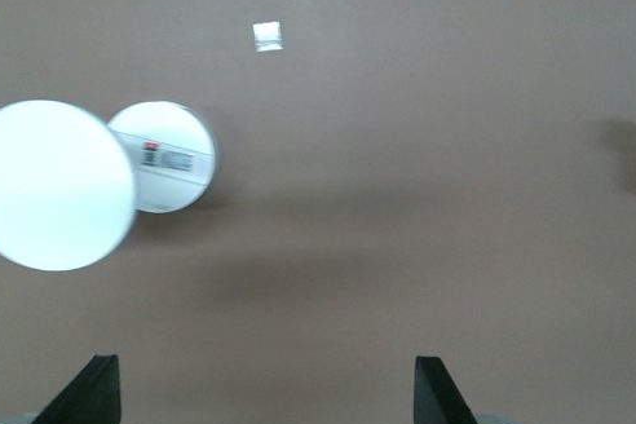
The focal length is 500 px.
In order to align with the white disc stand near (45,185), should the arm translate left or right? Left.
What forward advance puts the fingertips level with the white disc stand near (45,185)? Roughly is fine. Roughly 172 mm.
